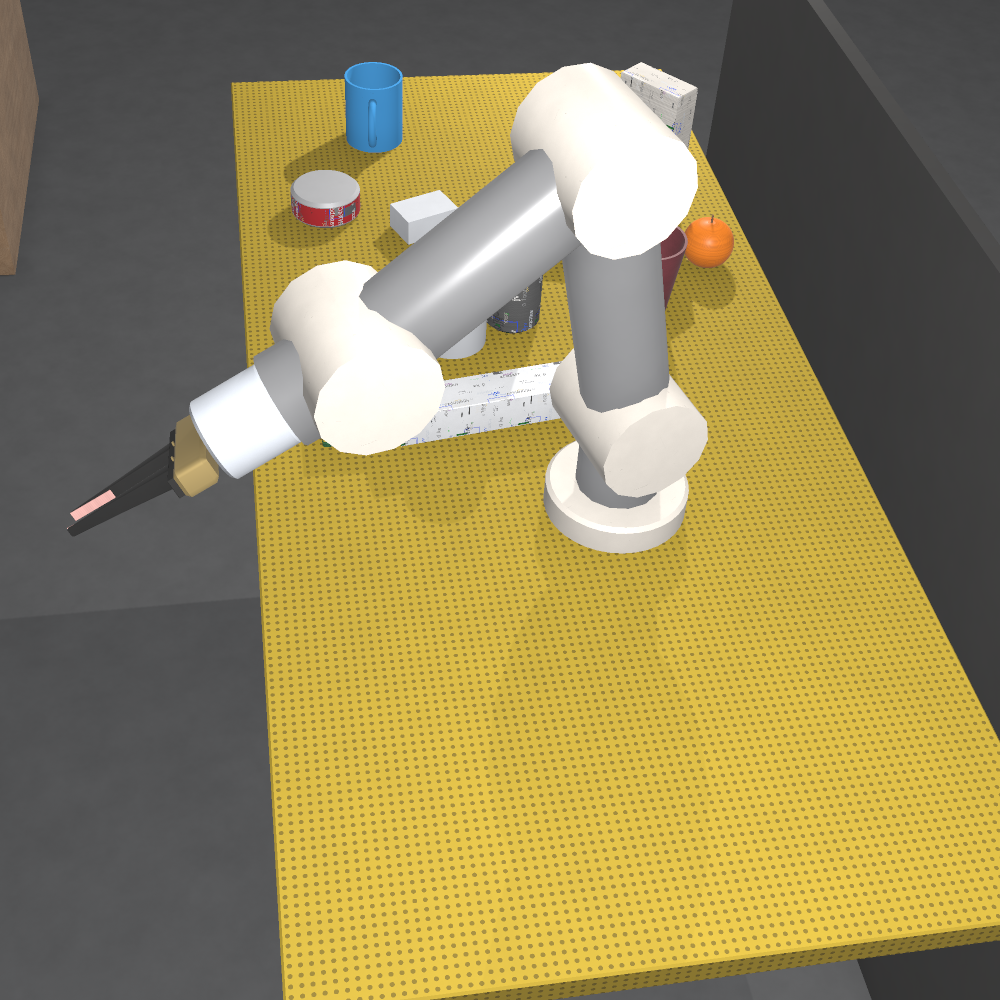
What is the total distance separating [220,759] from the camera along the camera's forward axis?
2.014 m

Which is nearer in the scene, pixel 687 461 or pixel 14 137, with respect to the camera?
pixel 687 461

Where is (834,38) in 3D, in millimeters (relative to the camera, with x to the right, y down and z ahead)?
(400, -552, 1688)

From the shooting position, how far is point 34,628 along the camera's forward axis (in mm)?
2169

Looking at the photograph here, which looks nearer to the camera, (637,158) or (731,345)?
(637,158)

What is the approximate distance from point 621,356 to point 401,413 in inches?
8.50

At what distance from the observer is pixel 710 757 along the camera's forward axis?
47.01 inches

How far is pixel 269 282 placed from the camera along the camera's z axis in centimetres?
164.5

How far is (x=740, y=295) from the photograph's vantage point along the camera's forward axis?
5.495ft

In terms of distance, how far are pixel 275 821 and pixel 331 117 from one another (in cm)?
111.4

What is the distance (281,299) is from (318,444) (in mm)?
334

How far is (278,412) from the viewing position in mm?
1101

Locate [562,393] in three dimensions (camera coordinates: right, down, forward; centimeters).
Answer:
(5.9, -10.0, 132.4)

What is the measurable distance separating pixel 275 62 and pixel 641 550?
251.7 centimetres

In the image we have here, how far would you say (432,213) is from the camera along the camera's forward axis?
5.611 ft

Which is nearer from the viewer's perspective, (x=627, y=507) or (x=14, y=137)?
(x=627, y=507)

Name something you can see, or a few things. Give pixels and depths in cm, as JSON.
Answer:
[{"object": "can", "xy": [325, 198], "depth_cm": 171.5}, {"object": "block", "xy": [419, 214], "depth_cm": 170.7}]

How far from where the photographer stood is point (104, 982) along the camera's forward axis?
5.797 ft
